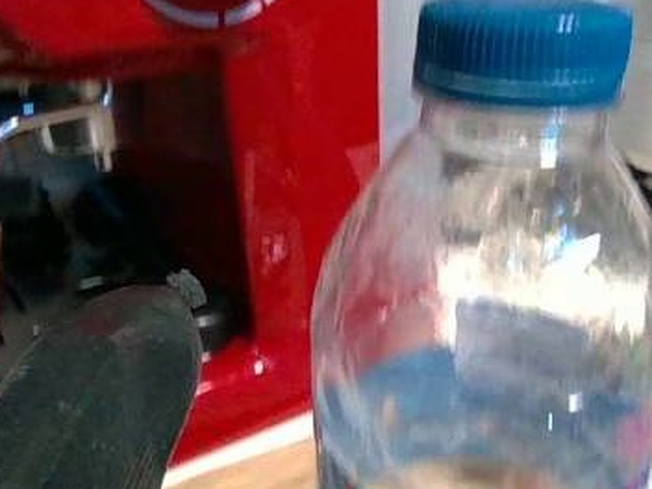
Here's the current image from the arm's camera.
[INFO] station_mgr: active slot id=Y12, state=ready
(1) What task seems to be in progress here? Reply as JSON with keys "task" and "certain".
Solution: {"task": "possibly reaching for or handling the clear plastic bottle", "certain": false}
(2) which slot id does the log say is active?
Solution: Y12
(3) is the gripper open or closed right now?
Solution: Can't tell, only one finger clearly visible
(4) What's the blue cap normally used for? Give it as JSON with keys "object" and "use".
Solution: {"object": "blue cap", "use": "sealing the bottle so the contents don't spill"}
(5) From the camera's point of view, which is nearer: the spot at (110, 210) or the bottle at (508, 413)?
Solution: bottle at (508, 413)
